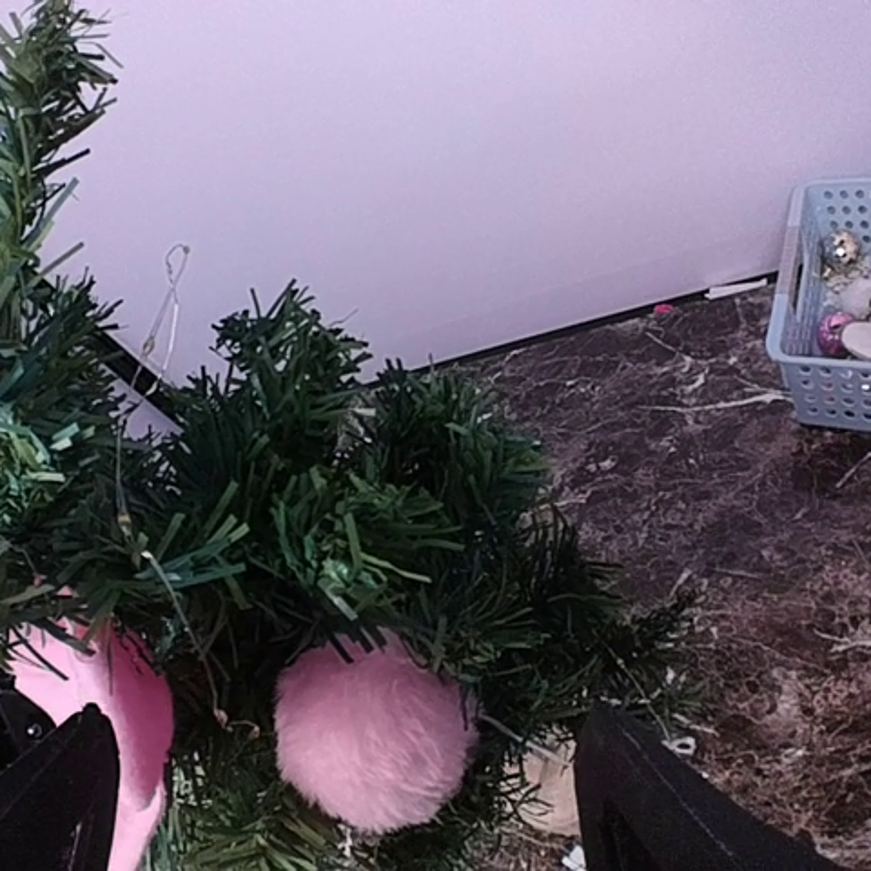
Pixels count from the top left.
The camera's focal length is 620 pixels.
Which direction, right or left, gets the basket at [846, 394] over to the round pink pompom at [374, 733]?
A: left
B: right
A: left
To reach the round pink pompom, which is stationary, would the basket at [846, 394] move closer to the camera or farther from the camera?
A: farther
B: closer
B: closer
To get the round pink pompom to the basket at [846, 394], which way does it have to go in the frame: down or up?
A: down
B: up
B: up
